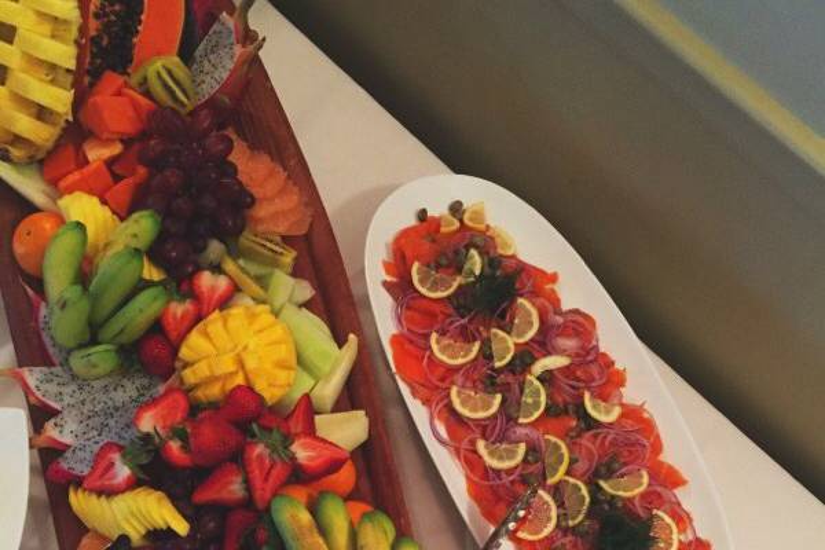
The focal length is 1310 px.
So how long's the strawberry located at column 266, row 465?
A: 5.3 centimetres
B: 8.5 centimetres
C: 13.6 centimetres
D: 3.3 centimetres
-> A
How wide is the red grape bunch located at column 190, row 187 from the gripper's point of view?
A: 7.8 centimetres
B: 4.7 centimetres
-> A
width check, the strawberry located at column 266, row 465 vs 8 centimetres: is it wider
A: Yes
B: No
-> B
